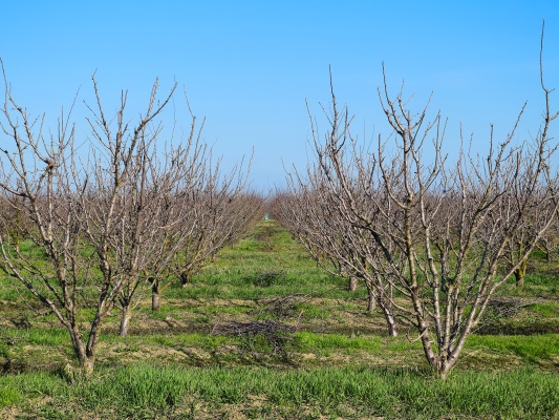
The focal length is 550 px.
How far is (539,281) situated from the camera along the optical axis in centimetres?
1459

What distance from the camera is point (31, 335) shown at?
317 inches

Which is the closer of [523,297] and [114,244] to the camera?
[114,244]

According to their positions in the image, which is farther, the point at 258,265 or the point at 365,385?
the point at 258,265

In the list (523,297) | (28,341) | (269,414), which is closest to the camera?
(269,414)

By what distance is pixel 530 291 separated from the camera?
13.6 meters

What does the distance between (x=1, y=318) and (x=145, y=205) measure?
5860mm

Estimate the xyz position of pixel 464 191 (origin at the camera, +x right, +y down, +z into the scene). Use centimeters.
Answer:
(174, -17, 524)

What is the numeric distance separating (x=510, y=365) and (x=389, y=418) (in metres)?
3.93

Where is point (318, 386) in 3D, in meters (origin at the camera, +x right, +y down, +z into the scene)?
(0.36, 1.65, 5.16)

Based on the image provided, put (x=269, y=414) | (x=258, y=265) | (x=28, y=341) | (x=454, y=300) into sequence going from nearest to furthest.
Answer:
1. (x=269, y=414)
2. (x=454, y=300)
3. (x=28, y=341)
4. (x=258, y=265)

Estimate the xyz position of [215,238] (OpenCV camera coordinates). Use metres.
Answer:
(-1.66, 0.75, 14.34)

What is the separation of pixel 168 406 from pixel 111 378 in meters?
0.83

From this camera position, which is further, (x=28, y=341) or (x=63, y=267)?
(x=28, y=341)

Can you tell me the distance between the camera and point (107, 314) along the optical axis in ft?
17.9

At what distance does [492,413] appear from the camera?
474 cm

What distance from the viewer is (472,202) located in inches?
273

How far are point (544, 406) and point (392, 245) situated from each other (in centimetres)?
484

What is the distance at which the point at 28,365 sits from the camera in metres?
7.02

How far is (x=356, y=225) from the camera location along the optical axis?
16.1ft

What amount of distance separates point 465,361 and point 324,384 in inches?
130

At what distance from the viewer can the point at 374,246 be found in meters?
8.12

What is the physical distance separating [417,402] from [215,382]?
6.20ft
